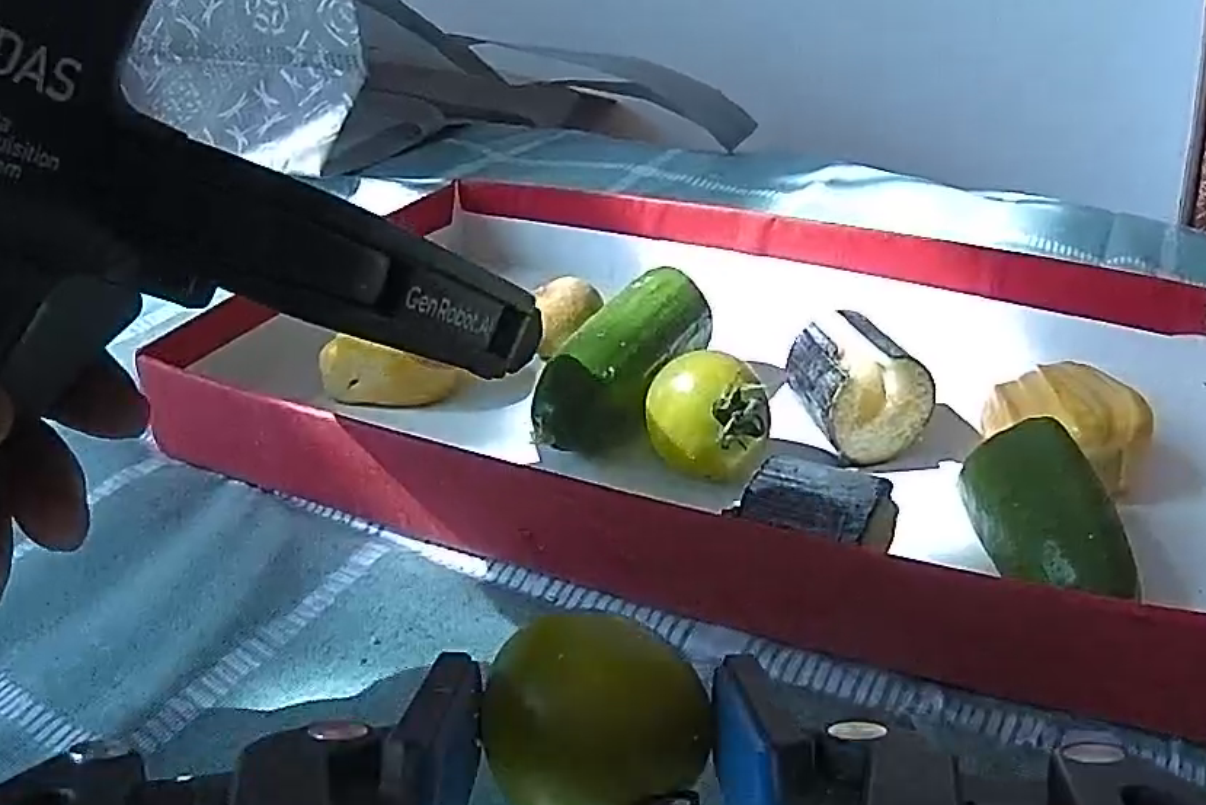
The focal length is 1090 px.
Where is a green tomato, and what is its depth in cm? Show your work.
Position in the image: (706, 405)
Endpoints: (707, 350), (707, 479)
Apparent size = 479 - 350 = 129 px
True size ≈ 3.4 cm
Depth = focal length · true size / apparent size = 1090 · 3.4 / 129 = 28.7 cm
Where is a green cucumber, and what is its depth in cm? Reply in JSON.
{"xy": [592, 386], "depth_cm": 30.3}
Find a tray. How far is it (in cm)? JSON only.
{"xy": [1183, 661], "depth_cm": 19.5}
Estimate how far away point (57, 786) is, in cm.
7.9
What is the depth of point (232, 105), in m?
0.55
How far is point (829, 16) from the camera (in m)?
0.69
